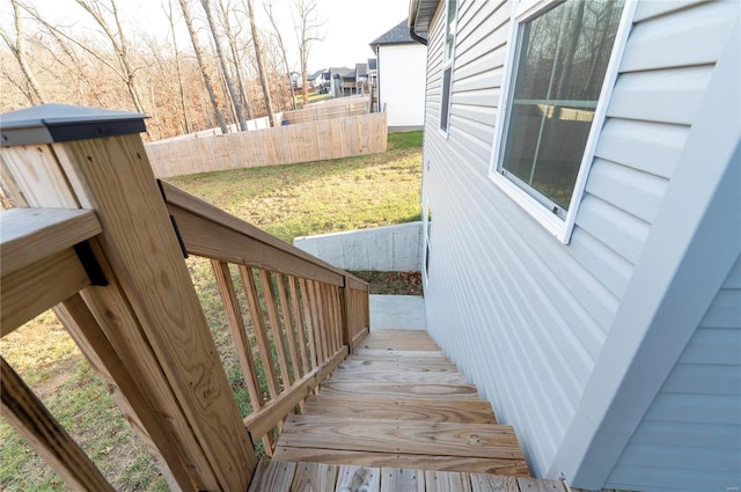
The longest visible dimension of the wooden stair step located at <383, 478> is 1.02m.
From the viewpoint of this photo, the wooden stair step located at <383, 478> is 1.28m away.
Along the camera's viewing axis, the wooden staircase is 1.52m out.
